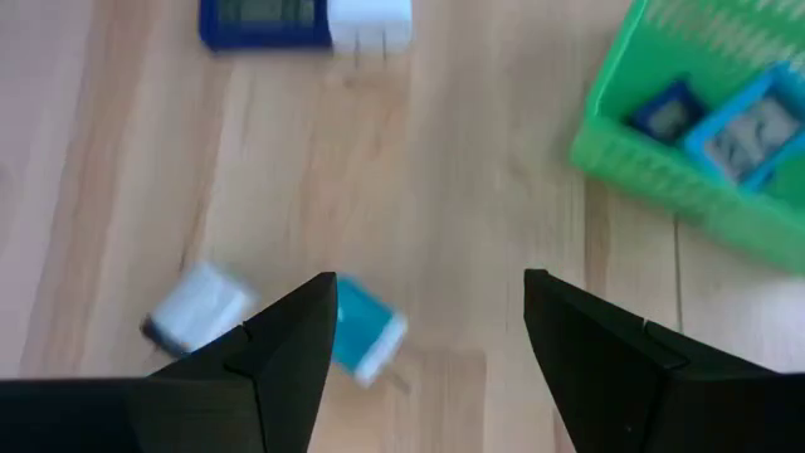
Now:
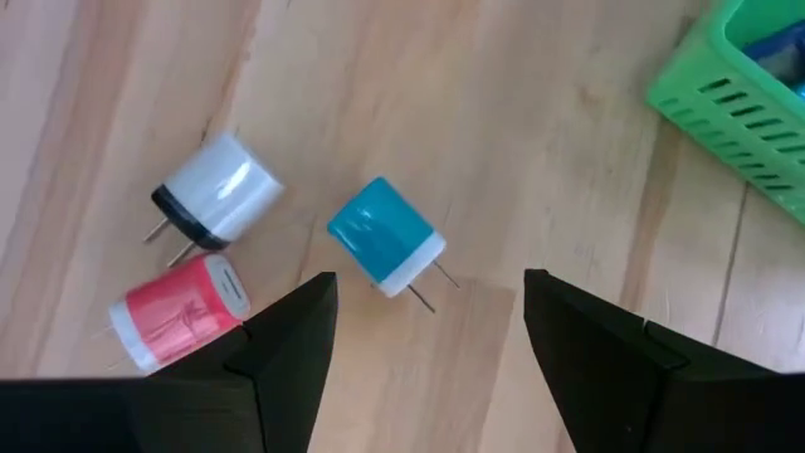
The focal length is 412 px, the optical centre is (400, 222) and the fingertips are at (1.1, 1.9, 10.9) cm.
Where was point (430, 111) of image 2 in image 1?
[380, 206]
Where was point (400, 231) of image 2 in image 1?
[363, 317]
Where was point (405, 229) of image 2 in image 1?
[368, 315]
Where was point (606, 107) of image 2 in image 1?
[536, 176]
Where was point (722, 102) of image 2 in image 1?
[623, 157]
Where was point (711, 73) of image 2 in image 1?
[603, 139]
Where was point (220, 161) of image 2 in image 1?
[198, 287]
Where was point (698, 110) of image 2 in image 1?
[609, 164]
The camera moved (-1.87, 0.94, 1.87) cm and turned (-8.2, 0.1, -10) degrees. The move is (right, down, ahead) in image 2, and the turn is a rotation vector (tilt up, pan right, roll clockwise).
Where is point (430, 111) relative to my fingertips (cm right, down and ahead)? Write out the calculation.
Same point in image 1: (380, 206)
Lens distortion: small
With the camera's turn undone = (380, 206) rotated by (8.2, -0.1, 10) degrees = (387, 143)
Disparity in x = 387 - 430 = -43 px
Pixels from centre = 387 - 400 = -13 px
Depth = (focal length × move right - pixels from centre × move ahead) / disparity = (412 × (-1.87) - (-13) × 1.87) / (-43) = (-770.44 - (-24.31)) / (-43) = -746.13 / (-43) = 17.4 cm
Right of the camera = (x - centre x) × depth / focal length = (430 - 400) × 17.4 / 412 = 1.3 cm
Down from the camera = (y - centre y) × depth / focal length = (111 - 222) × 17.4 / 412 = -4.7 cm
Offset = (right, down, depth) - fingertips = (1.3, -4.7, 17.4) - (1.1, 1.9, 10.9) = (0.2, -6.6, 6.5) cm
Between the fingers? no
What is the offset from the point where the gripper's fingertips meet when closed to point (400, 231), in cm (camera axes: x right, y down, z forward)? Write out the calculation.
Same point in image 1: (363, 317)
Lens distortion: small
With the camera's turn undone = (363, 317) rotated by (8.2, -0.1, 10) degrees = (353, 249)
Disparity in x = 353 - 400 = -47 px
Pixels from centre = 353 - 400 = -47 px
Depth = (focal length × move right - pixels from centre × move ahead) / disparity = (412 × (-1.87) - (-47) × 1.87) / (-47) = (-770.44 - (-87.89)) / (-47) = -682.55 / (-47) = 14.5 cm
Right of the camera = (x - centre x) × depth / focal length = (400 - 400) × 14.5 / 412 = 0.0 cm
Down from the camera = (y - centre y) × depth / focal length = (231 - 222) × 14.5 / 412 = 0.3 cm
Offset = (right, down, depth) - fingertips = (0.0, 0.3, 14.5) - (1.1, 1.9, 10.9) = (-1.1, -1.6, 3.6) cm
Between the fingers? no
